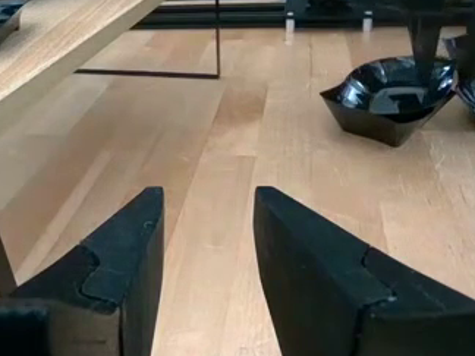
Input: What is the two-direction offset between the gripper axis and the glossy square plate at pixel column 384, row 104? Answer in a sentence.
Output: The sideways and vertical offset from the gripper's axis to the glossy square plate at pixel column 384, row 104 is 17.6 cm to the right and 6.7 cm down.
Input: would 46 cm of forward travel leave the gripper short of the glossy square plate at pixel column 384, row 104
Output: No
